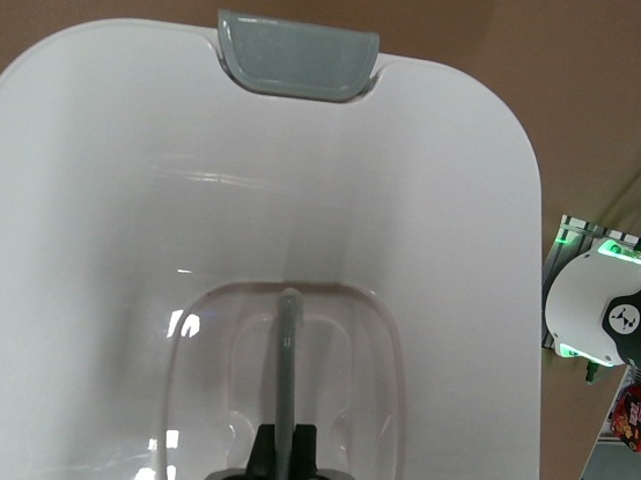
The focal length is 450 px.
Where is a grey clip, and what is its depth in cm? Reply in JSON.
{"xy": [275, 57], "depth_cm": 16.3}
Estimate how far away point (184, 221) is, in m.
0.181
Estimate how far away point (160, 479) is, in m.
0.184
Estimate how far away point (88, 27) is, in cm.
14.5
